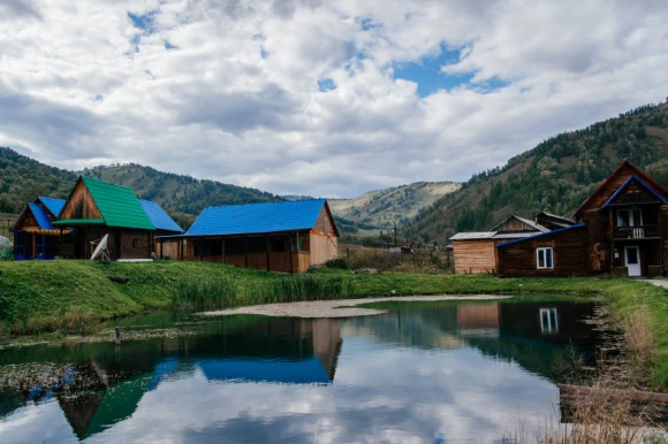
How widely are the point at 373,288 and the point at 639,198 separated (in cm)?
1842

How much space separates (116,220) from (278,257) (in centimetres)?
1179

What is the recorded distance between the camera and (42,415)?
9.53 metres

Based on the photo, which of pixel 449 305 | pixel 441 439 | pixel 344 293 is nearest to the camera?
pixel 441 439

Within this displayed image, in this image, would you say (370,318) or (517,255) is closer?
(370,318)

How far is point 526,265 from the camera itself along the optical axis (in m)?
37.3

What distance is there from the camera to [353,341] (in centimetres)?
1645

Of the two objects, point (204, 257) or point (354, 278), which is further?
point (204, 257)

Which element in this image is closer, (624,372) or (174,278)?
(624,372)

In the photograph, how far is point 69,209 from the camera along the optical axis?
3402 centimetres

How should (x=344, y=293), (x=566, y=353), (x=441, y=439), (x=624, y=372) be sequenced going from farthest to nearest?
(x=344, y=293) > (x=566, y=353) > (x=624, y=372) > (x=441, y=439)

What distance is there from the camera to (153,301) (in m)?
26.1

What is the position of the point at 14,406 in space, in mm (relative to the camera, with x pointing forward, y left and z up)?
(10116, 6269, -3627)

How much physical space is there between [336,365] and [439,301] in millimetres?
15586

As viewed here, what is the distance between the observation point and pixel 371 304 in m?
27.7

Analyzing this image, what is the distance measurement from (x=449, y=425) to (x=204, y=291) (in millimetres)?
19389

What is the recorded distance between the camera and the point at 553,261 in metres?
36.6

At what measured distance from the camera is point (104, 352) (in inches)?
591

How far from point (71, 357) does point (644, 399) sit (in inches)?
540

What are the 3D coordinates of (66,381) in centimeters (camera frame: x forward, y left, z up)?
(1178, 611, -364)

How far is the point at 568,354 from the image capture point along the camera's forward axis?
12721mm

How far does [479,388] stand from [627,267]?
2904 cm

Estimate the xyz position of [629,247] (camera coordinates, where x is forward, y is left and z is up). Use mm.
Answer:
(35618, -20080, -1767)
